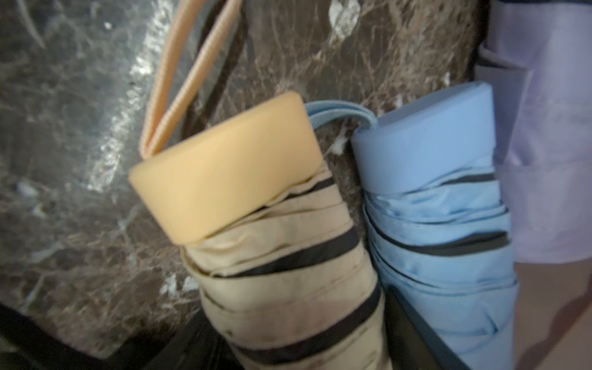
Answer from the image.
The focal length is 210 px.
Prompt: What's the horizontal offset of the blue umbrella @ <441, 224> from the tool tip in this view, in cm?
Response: Around 5.1 cm right.

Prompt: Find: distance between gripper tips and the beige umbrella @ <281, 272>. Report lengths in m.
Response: Approximately 0.048 m.

